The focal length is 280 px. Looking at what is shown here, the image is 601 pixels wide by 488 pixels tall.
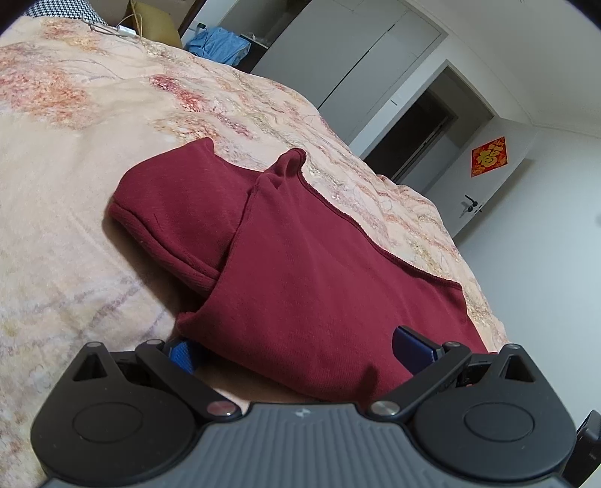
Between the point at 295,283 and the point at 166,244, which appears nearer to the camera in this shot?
the point at 166,244

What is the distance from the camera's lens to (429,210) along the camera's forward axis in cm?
131.6

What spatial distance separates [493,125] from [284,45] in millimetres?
2379

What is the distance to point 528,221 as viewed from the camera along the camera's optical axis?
5.935ft

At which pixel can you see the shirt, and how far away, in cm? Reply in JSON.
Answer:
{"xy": [308, 301], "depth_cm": 15.0}

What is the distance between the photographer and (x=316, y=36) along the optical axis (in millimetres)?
2164

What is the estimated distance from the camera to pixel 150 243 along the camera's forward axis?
0.393ft

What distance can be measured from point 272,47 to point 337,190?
8.939ft

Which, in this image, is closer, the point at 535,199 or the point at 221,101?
the point at 221,101

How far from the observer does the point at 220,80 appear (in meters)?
0.699

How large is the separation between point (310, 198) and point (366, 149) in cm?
271.9

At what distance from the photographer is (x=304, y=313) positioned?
0.472 feet

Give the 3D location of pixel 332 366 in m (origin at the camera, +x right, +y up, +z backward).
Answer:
(0.015, -0.056, -0.139)

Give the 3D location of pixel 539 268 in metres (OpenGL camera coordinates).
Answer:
(1.738, -0.064, -1.512)

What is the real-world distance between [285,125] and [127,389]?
0.827 m

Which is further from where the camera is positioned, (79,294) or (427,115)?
(427,115)

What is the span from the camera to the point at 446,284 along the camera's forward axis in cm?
41.4

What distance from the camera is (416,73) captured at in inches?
88.06
